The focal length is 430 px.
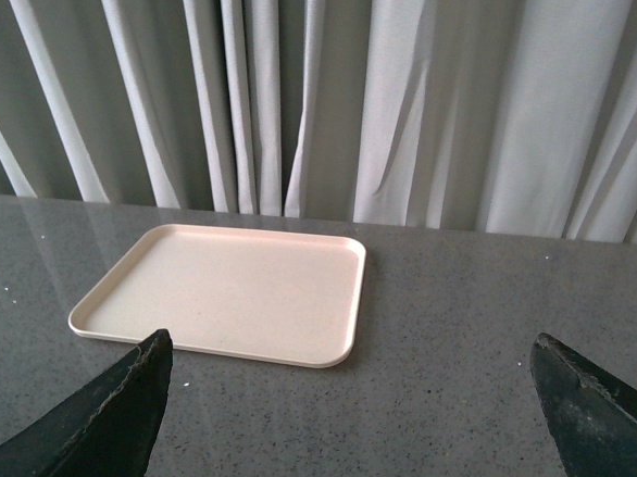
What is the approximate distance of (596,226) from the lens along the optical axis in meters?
0.575

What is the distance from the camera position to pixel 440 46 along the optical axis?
47.9 centimetres

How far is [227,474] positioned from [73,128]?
552 mm

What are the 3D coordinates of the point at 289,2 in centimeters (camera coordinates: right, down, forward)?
(-3.4, -27.4, 50.4)

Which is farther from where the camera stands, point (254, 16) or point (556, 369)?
point (254, 16)

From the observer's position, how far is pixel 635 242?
58.6cm

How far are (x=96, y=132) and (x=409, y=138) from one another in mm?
467

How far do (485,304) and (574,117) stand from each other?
0.774ft

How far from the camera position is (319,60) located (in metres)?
0.520

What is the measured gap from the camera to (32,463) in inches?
2.34

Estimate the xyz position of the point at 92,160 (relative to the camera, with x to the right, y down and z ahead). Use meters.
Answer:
(-0.350, -0.121, 0.668)

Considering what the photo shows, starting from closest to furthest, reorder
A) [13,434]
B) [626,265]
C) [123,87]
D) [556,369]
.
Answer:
[556,369], [13,434], [626,265], [123,87]

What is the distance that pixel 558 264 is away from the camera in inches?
21.66

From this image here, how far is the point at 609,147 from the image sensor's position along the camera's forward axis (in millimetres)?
507

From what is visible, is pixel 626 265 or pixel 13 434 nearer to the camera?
pixel 13 434

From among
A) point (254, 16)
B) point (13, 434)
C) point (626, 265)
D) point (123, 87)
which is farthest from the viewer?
point (123, 87)

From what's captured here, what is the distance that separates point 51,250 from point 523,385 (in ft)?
1.985

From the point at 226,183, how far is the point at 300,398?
0.374m

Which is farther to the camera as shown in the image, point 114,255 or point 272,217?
point 272,217

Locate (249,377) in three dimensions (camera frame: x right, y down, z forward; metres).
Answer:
(-0.064, 0.130, 0.399)

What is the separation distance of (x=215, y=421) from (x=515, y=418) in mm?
253

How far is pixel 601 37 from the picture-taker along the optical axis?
44.3 cm

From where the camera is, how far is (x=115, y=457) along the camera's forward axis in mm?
75
